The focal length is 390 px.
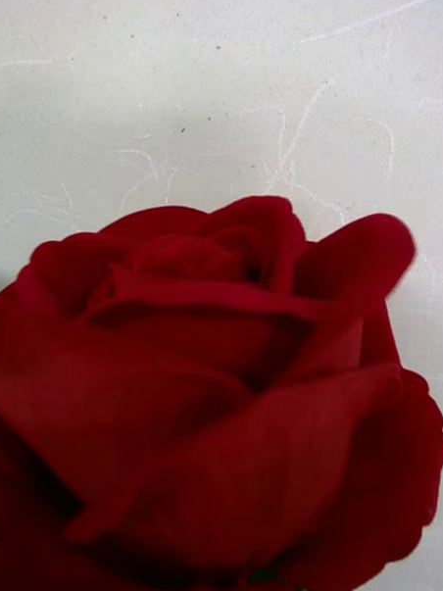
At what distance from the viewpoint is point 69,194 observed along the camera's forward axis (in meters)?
0.099

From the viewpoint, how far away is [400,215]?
9.5cm

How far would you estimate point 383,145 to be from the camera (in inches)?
3.69

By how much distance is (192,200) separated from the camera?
0.098 meters

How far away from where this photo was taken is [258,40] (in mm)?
93

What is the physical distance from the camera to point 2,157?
99 mm

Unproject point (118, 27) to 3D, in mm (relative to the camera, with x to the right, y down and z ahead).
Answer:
(-26, -66, 94)

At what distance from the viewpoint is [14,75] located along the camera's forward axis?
0.317ft

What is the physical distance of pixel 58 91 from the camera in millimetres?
97

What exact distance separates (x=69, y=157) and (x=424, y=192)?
9.0 centimetres

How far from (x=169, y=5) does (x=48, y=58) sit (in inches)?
1.30

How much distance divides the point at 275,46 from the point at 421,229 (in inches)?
2.26

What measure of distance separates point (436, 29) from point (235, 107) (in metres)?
0.050

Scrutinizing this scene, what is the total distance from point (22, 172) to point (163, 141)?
38 millimetres

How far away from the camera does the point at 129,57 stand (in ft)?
0.311

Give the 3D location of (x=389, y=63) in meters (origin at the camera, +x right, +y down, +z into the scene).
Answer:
(0.040, -0.056, 0.092)

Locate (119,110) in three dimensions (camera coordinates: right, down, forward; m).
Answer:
(-0.026, -0.047, 0.096)

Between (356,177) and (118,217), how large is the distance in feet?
0.199
